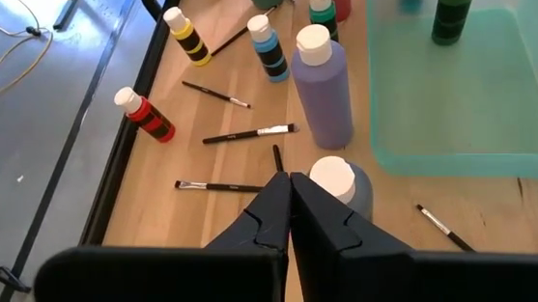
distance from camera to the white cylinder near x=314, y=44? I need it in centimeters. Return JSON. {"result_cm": 24.9}
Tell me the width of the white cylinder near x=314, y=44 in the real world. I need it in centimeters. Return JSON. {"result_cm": 2.6}
